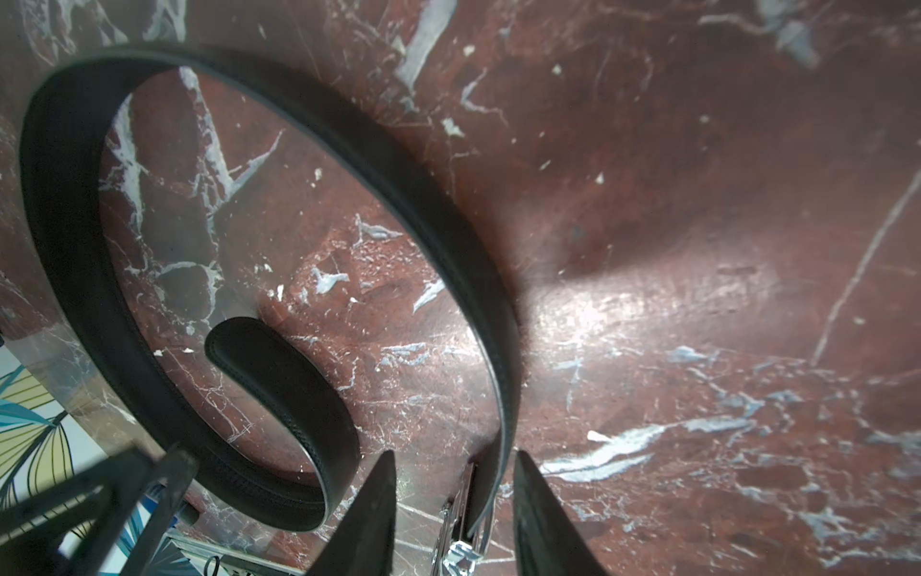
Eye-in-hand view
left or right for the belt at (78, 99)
left

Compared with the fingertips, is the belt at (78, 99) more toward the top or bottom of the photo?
top

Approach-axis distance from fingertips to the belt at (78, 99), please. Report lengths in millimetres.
111 mm

